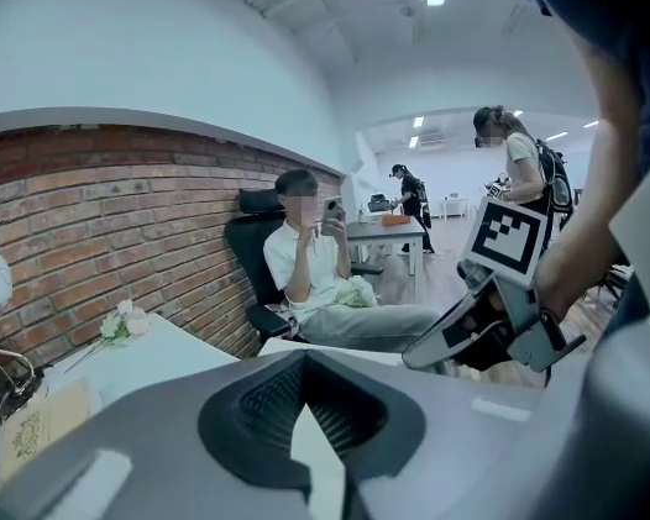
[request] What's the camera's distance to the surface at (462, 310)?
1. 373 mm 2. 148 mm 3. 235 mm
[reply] 2.
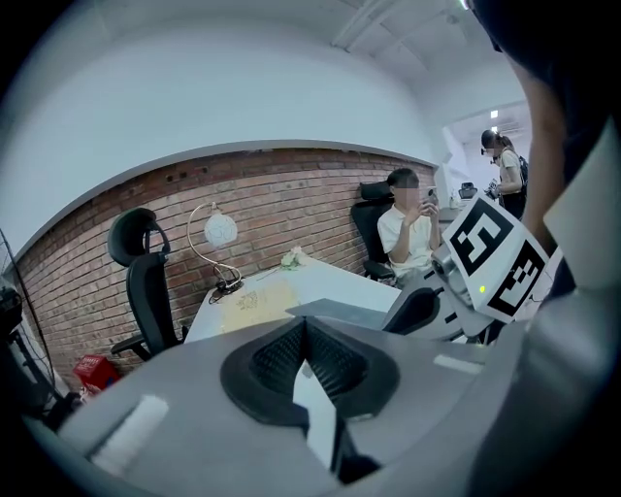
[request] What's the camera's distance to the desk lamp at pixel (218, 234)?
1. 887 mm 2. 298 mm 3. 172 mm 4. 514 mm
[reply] 4.
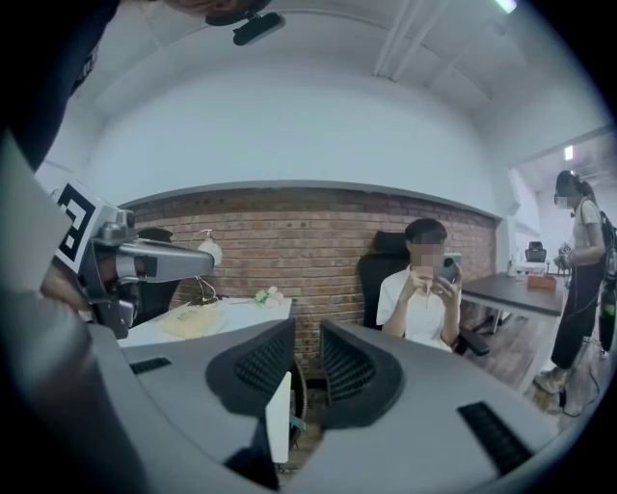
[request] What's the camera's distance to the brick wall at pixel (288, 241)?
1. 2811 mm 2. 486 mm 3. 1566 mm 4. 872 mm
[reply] 4.
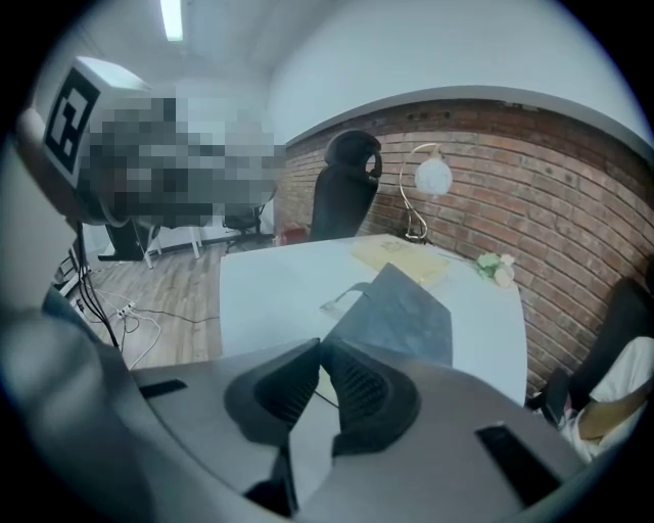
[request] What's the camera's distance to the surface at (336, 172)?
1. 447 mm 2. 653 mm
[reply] 1.
